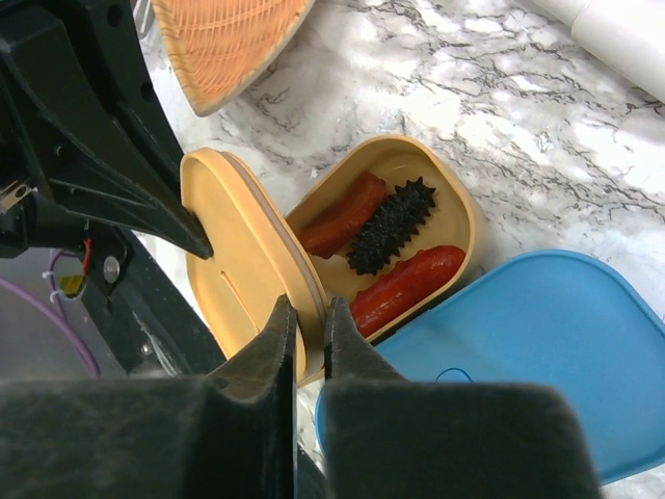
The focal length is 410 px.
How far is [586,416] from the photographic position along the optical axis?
0.179 m

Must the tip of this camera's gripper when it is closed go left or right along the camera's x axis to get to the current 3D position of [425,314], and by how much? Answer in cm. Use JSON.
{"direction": "right", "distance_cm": 5.4}

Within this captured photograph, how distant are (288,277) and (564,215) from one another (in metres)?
0.176

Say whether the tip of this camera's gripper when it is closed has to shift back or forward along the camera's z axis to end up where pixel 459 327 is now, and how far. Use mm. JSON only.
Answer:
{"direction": "forward", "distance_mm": 61}

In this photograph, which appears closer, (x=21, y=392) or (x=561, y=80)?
(x=21, y=392)

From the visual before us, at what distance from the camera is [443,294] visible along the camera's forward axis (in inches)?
8.63

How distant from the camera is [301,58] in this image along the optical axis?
0.327 meters

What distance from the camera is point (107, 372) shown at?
45.8cm

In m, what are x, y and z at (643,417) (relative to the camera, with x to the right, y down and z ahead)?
(0.129, 0.069, 0.169)

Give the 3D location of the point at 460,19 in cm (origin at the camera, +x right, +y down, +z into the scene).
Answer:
(8.1, -15.0, 26.0)

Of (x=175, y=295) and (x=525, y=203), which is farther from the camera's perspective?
(x=175, y=295)

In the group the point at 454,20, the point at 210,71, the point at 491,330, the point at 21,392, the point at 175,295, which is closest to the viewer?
the point at 21,392

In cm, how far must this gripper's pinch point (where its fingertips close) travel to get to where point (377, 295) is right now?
10.9

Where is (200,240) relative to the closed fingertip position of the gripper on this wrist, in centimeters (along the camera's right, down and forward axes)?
(-6.3, -2.5, 5.8)

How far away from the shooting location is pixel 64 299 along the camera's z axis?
1.682 feet

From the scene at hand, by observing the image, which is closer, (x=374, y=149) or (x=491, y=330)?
(x=491, y=330)

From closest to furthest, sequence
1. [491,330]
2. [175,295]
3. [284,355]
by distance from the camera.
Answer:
[284,355] → [491,330] → [175,295]

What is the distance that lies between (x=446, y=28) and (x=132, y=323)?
404 mm

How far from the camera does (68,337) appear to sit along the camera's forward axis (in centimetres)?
50.6

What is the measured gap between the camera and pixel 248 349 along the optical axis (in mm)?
94

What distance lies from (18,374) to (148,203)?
57.3cm

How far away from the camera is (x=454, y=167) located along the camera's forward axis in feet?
0.854

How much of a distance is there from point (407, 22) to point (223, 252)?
0.675 feet

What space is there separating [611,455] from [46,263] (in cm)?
62.9

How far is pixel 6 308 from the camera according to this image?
1.987ft

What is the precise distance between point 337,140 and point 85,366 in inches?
16.19

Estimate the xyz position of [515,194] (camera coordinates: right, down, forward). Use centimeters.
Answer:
(10.7, -3.4, 24.1)
